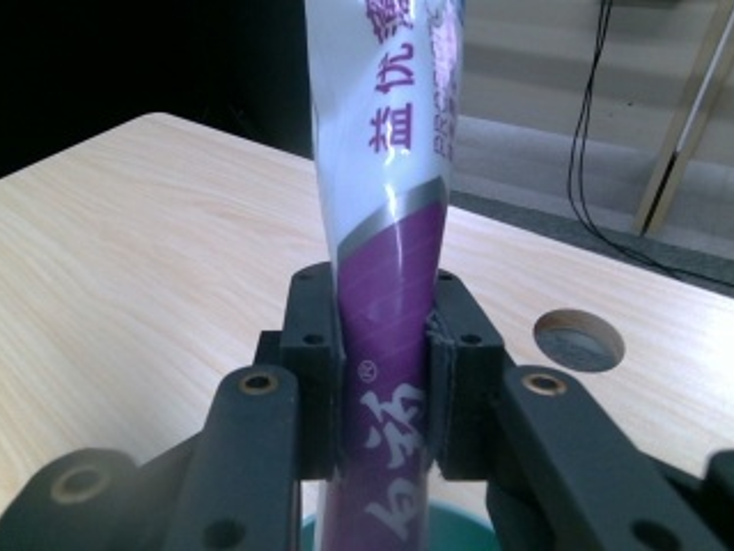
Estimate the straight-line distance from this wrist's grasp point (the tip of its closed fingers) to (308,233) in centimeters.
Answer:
29.2

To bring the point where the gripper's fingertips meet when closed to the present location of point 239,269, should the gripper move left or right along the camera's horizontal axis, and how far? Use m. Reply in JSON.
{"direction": "left", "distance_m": 0.095}

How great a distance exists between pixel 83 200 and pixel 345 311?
18.25 inches

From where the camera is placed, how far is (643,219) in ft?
4.716

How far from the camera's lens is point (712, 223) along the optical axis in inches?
54.24

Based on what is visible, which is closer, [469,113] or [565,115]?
[565,115]

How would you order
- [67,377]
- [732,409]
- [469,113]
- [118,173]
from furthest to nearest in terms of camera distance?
1. [469,113]
2. [118,173]
3. [67,377]
4. [732,409]

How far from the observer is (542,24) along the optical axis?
1259 millimetres

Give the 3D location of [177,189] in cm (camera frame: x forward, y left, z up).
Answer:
(46.2, 18.0, 8.2)

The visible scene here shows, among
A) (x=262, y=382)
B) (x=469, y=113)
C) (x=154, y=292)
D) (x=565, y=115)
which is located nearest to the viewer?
(x=262, y=382)

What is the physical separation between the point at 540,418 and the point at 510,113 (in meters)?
1.511

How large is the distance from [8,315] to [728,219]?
156.8 cm

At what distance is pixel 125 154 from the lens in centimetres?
52.5

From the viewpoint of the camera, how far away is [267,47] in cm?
105.9

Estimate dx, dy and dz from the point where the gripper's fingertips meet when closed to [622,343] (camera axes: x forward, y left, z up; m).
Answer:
(0.192, -0.150, -0.033)

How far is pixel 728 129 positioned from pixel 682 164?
11.7 centimetres

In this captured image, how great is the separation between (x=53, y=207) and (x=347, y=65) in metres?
0.470

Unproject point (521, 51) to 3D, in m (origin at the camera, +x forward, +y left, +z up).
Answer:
(1.324, -0.399, 0.582)

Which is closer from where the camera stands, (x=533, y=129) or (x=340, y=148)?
(x=340, y=148)

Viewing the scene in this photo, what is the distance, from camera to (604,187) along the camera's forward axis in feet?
4.742

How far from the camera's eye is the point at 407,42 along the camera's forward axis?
0.082 m

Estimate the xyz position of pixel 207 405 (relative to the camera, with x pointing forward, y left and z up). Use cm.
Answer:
(27.7, 9.1, -7.4)

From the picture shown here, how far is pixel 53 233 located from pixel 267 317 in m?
0.239

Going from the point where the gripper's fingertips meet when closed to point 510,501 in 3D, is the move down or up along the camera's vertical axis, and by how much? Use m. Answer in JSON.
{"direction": "down", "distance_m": 0.026}

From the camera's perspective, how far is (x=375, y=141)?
84 millimetres

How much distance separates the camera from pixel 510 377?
7.4 cm

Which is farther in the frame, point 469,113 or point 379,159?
point 469,113
